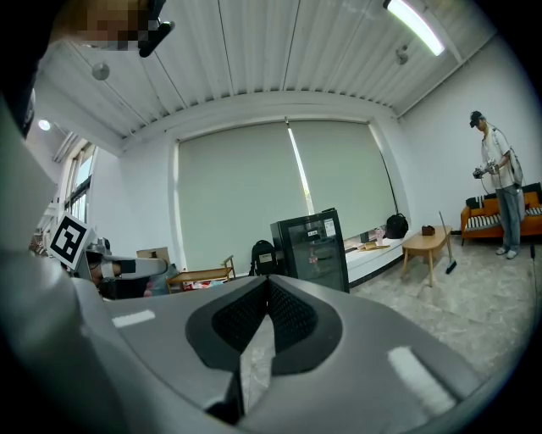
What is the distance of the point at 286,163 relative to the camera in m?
1.703

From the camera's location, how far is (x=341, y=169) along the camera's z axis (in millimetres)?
1749

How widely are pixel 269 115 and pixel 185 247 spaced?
224.0 centimetres

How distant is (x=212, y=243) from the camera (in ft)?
5.041

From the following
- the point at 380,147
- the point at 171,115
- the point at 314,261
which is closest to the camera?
the point at 314,261

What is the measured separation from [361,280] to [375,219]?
3.242 feet

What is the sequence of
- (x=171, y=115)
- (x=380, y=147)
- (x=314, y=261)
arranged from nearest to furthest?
(x=314, y=261) → (x=171, y=115) → (x=380, y=147)

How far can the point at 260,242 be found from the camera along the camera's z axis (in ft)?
5.027

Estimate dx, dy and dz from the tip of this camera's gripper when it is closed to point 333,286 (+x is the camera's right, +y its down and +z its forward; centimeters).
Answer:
(42.6, 41.6, 62.4)

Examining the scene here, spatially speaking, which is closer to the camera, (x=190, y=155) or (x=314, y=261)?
(x=314, y=261)

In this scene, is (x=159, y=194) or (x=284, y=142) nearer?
(x=159, y=194)

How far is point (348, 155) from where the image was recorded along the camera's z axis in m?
1.786

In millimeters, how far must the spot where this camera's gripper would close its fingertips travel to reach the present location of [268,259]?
1336

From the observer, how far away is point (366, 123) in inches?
74.46

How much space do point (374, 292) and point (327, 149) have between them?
2.111 metres

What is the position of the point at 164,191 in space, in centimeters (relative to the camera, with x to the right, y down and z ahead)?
(-136.4, -29.7, 138.9)

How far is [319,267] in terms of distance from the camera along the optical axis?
28.54 inches

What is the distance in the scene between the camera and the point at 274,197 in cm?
164.4

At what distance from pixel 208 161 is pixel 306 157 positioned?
1408mm

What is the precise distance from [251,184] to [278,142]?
0.750m

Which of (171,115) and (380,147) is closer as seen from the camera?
(171,115)

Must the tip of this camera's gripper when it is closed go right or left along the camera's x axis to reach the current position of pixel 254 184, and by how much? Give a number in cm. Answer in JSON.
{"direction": "left", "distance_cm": 18.9}

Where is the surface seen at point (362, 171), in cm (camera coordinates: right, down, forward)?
(153.3, -70.8, 177.6)

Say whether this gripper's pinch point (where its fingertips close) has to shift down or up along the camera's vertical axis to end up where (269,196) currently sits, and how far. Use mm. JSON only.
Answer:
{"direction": "up", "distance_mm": 293}

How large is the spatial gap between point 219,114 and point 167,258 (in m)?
2.093

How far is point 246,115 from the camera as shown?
160.5cm

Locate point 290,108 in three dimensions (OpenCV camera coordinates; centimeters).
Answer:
(33.1, -163.3, 163.7)
